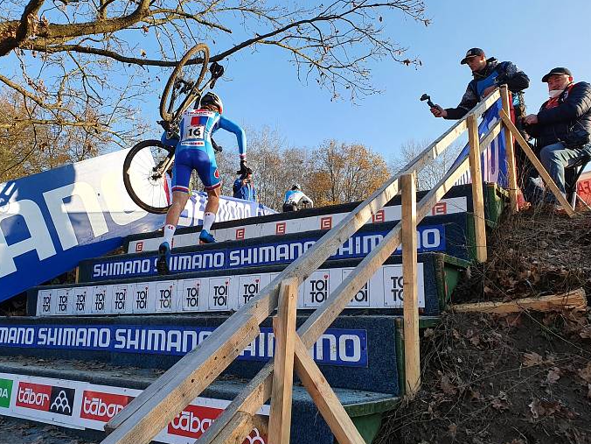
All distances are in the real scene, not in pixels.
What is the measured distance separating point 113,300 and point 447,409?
3363mm

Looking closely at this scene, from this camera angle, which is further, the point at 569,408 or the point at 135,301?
the point at 135,301

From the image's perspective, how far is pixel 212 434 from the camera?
154cm

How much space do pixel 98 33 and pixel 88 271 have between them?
3632mm

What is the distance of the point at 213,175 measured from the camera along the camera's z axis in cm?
588

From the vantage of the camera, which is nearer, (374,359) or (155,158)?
(374,359)

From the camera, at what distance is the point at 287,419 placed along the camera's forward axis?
176cm

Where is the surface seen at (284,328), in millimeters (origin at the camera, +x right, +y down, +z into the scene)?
(-39, 381, 1750)

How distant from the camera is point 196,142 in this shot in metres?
5.76

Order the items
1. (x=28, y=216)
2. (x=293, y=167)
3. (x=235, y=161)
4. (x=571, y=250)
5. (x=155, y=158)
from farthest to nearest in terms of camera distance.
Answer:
(x=293, y=167), (x=235, y=161), (x=155, y=158), (x=28, y=216), (x=571, y=250)

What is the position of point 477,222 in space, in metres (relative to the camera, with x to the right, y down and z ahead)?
(1.35, 0.00, 3.67)

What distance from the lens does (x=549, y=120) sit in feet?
17.4

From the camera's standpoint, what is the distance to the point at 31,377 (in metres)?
3.52

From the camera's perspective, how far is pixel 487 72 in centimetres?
628

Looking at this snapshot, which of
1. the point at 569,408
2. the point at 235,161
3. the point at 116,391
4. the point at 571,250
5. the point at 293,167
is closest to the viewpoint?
the point at 569,408

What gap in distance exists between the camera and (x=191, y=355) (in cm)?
152

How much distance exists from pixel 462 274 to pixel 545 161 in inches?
89.5

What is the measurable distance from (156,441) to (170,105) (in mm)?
5791

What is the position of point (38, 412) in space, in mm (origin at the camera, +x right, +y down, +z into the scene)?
(-1783, 1324, 3374)

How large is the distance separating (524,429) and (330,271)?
1621 mm

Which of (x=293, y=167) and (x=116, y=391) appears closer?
(x=116, y=391)

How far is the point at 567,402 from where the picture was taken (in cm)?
255

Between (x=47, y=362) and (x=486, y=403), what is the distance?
11.4 ft
